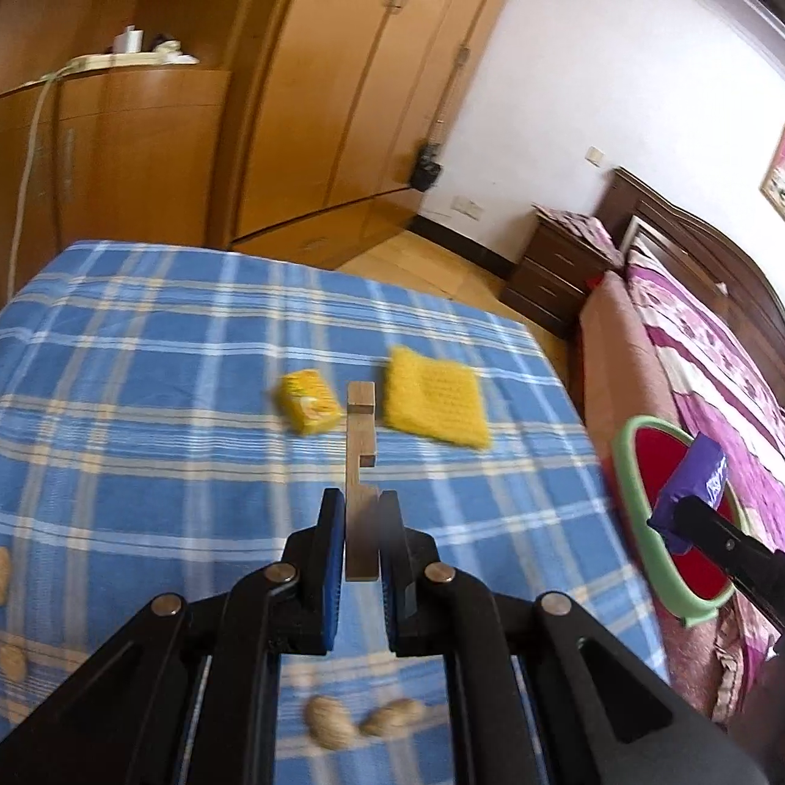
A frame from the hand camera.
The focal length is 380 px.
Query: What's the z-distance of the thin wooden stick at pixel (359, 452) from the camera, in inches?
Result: roughly 5.3 in
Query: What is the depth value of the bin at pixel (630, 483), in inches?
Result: roughly 10.4 in
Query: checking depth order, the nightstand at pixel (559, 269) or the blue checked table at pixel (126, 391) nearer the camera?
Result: the blue checked table
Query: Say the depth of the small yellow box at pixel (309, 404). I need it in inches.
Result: roughly 9.1 in
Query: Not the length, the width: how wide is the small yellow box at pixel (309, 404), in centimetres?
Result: roughly 3.8 cm
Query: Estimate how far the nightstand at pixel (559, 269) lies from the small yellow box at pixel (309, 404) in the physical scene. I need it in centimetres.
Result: roughly 179.1 cm
